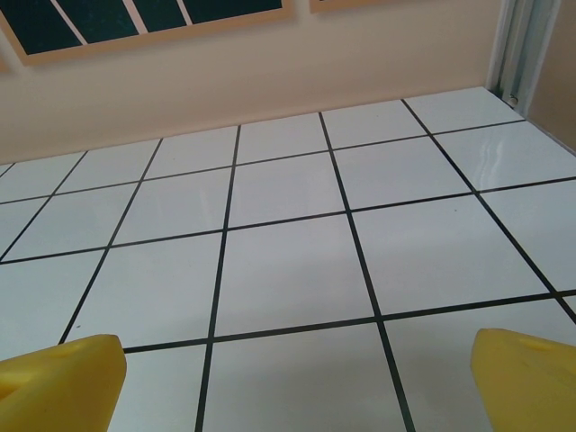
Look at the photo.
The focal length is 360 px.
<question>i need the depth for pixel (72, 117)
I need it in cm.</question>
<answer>Relative to the camera, pixel (72, 117) sits at a depth of 46.3 centimetres.</answer>
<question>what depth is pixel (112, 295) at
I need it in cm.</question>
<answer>The depth of pixel (112, 295) is 25.1 centimetres.</answer>
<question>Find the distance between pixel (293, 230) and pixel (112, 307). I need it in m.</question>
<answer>Between pixel (293, 230) and pixel (112, 307), the distance is 0.139 metres.</answer>
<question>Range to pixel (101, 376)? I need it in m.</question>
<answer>Measured from the camera, pixel (101, 376) is 0.084 metres away.</answer>
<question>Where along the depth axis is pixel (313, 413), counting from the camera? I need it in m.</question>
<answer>Pixel (313, 413) appears at a camera distance of 0.171 metres.</answer>
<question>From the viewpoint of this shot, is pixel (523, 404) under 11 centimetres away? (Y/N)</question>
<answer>Y</answer>
